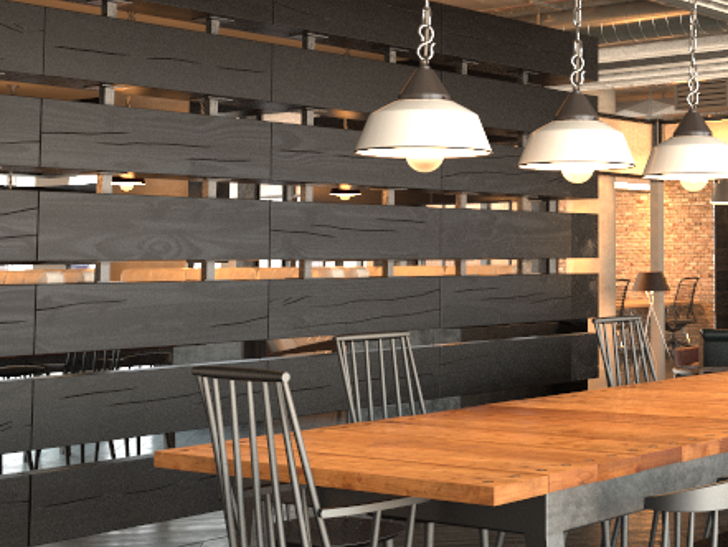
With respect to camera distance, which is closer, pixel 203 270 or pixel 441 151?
pixel 441 151

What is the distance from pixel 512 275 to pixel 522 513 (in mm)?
5059

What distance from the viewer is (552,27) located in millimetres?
9332

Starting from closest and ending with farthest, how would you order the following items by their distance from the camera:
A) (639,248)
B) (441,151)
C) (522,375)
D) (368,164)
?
(441,151), (368,164), (522,375), (639,248)

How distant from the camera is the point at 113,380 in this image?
6.37 meters

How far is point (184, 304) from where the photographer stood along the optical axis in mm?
6621

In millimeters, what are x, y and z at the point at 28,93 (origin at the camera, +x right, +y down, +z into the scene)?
(-2659, -1502, 12032)

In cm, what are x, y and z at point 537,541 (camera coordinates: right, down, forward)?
(41, 62, 322)

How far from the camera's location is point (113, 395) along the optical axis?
20.9ft

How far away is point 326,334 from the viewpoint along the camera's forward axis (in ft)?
23.7

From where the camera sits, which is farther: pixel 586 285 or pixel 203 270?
pixel 586 285

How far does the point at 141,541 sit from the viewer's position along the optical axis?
6.56 meters

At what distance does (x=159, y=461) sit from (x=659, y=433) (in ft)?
4.34

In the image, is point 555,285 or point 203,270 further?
point 555,285

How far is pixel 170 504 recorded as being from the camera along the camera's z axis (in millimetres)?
6596

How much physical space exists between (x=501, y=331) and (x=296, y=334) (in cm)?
163

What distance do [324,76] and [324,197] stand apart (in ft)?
10.2

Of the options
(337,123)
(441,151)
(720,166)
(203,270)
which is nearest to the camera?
(441,151)

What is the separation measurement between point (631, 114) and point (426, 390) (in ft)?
25.2

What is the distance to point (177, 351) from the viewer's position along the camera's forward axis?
6.67 meters

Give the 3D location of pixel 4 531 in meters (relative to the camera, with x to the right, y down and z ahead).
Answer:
(-1.37, 1.01, 6.05)

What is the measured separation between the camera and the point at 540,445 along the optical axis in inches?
143

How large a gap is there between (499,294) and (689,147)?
3766 millimetres
